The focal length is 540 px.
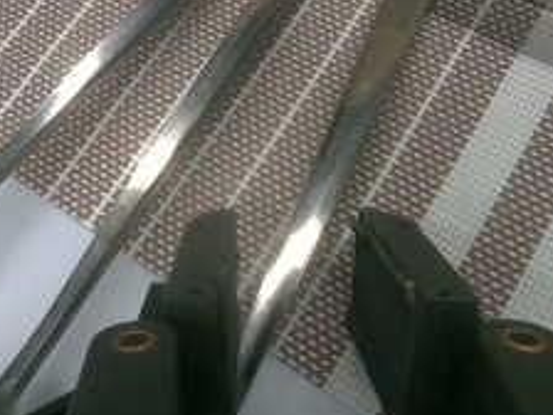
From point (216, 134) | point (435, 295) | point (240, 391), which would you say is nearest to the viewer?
point (435, 295)

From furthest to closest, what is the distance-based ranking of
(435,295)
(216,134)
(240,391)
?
(216,134), (240,391), (435,295)

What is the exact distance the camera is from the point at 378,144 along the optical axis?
12.3 cm

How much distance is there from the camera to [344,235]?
117 mm

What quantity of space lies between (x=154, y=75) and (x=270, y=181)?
0.134 feet

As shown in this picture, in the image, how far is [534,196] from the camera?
0.386 ft

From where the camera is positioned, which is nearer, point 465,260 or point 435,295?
point 435,295

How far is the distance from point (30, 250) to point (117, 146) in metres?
0.031

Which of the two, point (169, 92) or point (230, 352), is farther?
point (169, 92)

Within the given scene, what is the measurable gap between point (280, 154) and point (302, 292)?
3.2 centimetres

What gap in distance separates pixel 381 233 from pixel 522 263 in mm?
45

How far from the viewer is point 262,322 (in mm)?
109

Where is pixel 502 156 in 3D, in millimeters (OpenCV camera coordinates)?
(49, -11, 121)

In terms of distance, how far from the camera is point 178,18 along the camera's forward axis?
13.7 cm

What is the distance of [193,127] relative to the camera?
0.388ft

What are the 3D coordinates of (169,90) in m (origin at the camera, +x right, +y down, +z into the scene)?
(-0.026, -0.029, 0.131)

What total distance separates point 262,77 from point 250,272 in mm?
48

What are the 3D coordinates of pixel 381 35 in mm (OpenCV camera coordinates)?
(24, -40, 128)

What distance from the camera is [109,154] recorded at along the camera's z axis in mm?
127

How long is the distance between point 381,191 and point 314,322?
3.2cm

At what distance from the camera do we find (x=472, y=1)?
134 mm

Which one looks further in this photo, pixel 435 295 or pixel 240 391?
pixel 240 391

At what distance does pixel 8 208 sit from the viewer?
0.124 meters
